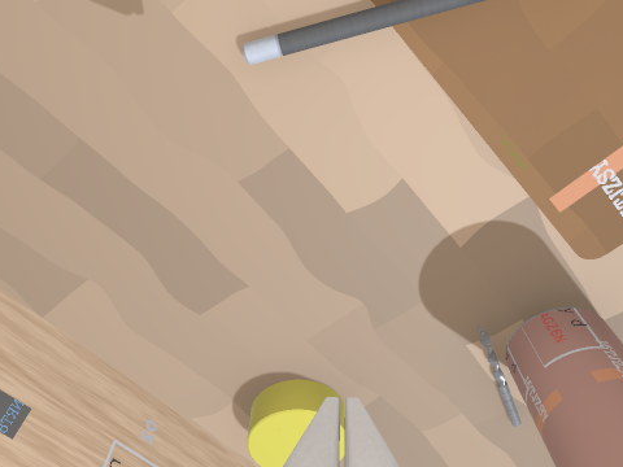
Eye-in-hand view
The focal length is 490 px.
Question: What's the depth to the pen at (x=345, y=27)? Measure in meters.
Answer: approx. 0.172 m

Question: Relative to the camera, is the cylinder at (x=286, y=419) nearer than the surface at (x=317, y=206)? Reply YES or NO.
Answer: NO

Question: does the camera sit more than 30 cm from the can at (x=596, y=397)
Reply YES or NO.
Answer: NO

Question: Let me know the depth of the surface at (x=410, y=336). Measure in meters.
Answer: approx. 0.252 m

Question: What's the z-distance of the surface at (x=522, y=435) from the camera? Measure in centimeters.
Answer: approx. 28.9 cm

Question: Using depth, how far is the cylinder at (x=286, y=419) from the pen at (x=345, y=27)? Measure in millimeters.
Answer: approx. 186 mm

